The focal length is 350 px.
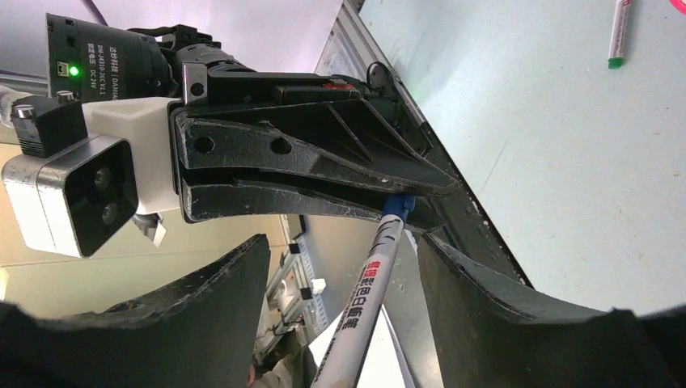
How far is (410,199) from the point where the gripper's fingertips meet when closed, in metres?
0.035

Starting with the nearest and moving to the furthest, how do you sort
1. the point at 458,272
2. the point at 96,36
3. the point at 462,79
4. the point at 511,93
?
the point at 458,272, the point at 96,36, the point at 511,93, the point at 462,79

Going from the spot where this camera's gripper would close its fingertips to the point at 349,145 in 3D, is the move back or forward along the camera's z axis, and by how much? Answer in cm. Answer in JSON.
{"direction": "forward", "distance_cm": 2.7}

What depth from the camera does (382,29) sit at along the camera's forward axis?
59.7 cm

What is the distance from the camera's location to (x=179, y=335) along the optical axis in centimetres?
6.2

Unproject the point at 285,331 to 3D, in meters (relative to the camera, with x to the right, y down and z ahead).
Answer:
(-0.169, 0.379, 0.970)

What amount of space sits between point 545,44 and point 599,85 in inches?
2.87

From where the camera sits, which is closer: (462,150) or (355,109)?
(355,109)

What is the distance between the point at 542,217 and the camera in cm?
35.7

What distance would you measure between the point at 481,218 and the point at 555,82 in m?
0.165

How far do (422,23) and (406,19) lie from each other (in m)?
0.042

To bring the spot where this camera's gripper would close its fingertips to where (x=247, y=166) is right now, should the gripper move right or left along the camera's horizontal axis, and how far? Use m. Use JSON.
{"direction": "left", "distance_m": 0.045}

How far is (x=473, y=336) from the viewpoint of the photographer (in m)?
0.078

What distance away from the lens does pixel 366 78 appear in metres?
0.587

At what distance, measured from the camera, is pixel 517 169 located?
381 millimetres

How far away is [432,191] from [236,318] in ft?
0.330

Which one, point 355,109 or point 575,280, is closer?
point 355,109

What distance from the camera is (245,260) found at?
0.339ft

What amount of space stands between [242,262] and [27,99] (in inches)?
4.18

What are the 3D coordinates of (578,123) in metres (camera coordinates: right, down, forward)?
(0.221, -0.069, 0.326)

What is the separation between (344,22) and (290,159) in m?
0.645

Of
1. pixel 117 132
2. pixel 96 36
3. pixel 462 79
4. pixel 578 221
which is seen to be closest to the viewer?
pixel 117 132

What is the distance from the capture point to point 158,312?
0.063 meters

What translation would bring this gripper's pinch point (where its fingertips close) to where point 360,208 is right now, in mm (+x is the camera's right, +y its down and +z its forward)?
(8, -11, 18)

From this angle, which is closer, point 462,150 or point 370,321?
point 370,321

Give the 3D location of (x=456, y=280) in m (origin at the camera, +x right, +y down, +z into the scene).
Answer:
(0.028, 0.022, 0.089)

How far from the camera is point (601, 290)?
31.1 centimetres
